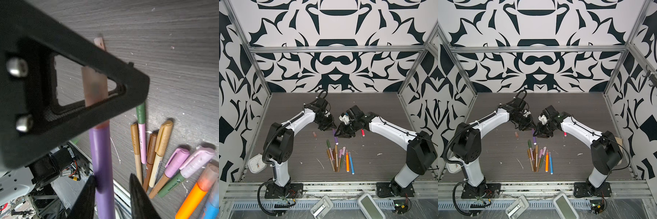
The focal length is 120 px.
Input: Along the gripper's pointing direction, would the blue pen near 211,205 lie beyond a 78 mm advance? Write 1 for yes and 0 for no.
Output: 0
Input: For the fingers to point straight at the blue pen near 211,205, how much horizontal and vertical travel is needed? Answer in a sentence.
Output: I'd say 136 mm to the right and 96 mm down.
